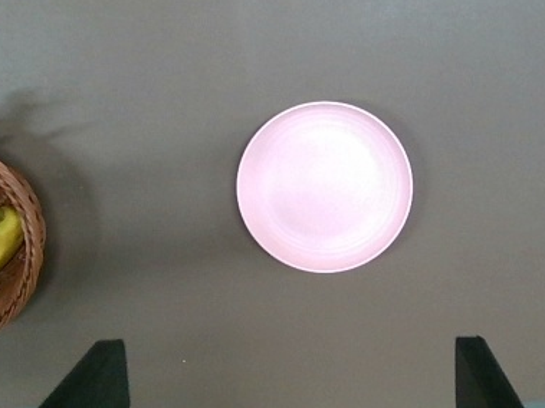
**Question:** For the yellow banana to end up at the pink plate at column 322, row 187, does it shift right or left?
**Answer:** right

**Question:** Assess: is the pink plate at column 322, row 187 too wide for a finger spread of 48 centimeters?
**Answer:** No

